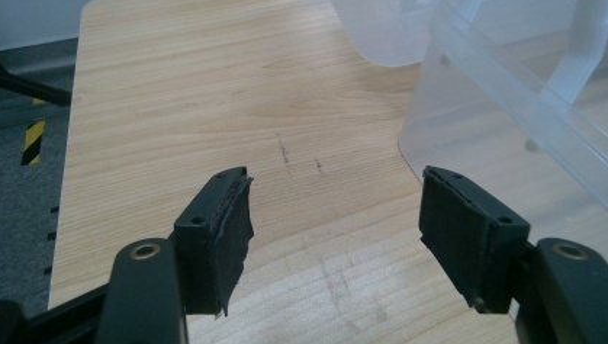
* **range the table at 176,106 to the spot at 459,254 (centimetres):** 23.7
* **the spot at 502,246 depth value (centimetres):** 7.0
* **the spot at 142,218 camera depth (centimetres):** 19.9
